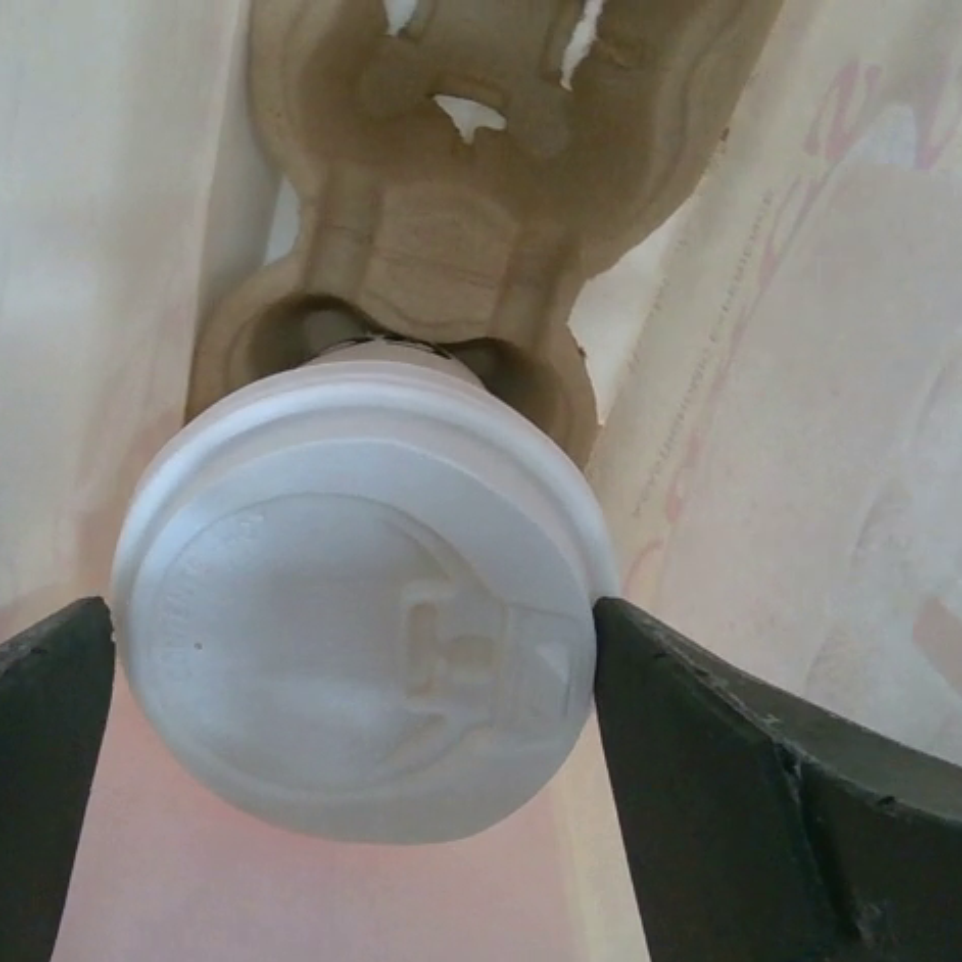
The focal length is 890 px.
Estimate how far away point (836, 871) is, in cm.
7.2
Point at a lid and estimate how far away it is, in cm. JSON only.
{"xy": [364, 556], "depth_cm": 13.6}
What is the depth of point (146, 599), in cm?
14.0
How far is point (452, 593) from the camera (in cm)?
13.7
